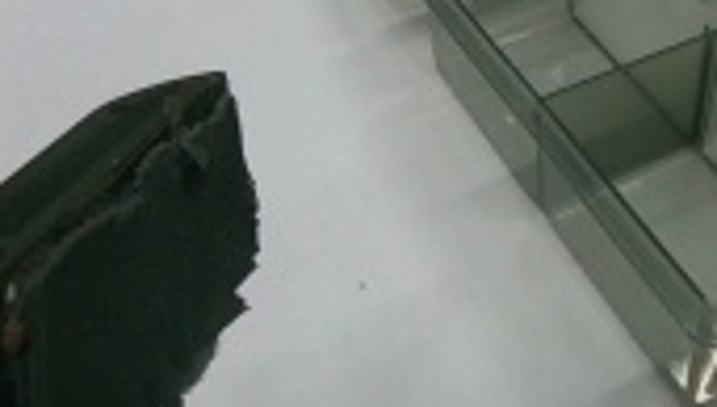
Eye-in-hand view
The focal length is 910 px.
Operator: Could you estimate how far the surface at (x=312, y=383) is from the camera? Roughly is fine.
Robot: 0.21 m from the camera.
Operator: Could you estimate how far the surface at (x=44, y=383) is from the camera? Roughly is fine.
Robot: 0.07 m from the camera.
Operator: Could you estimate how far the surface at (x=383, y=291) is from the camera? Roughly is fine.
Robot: 0.22 m from the camera.
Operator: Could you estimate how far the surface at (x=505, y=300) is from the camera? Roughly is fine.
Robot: 0.21 m from the camera.
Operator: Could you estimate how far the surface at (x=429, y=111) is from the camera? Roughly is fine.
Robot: 0.25 m from the camera.
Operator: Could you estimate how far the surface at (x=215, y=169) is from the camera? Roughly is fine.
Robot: 0.09 m from the camera.
